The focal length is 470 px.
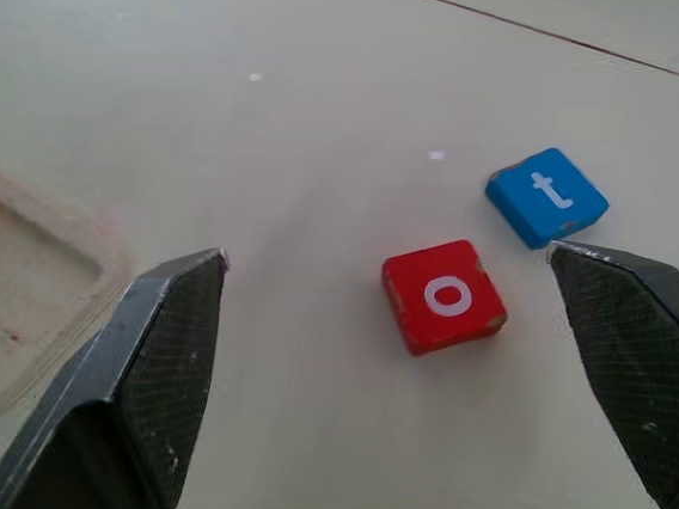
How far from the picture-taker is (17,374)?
146mm

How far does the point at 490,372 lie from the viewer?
5.45 inches

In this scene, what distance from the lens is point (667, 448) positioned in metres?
0.067

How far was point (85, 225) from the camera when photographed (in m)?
0.174

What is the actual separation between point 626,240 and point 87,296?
7.28 inches

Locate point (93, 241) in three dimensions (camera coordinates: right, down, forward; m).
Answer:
(-0.089, -0.005, 0.170)

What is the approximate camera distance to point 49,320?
0.508 feet

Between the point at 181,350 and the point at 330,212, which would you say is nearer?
the point at 181,350

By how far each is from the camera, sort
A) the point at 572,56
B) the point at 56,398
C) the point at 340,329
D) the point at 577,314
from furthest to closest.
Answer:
the point at 572,56 > the point at 340,329 > the point at 577,314 > the point at 56,398

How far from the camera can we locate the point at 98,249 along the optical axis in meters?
0.168

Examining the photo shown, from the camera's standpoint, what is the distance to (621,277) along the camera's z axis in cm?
7.8

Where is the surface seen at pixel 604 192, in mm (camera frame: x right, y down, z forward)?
(97, -23, 172)

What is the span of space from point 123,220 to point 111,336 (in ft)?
0.401

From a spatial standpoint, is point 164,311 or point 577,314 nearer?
point 164,311

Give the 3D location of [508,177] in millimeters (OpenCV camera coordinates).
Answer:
(61, -28, 169)

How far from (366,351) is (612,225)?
98 mm

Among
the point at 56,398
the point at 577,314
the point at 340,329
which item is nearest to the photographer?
the point at 56,398

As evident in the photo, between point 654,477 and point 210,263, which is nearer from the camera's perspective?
point 654,477

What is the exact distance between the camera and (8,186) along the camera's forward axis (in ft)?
0.606

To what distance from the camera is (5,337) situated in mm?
152

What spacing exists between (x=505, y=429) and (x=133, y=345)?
102 mm

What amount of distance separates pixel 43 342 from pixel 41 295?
0.018 meters

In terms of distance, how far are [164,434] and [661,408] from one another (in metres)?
0.072
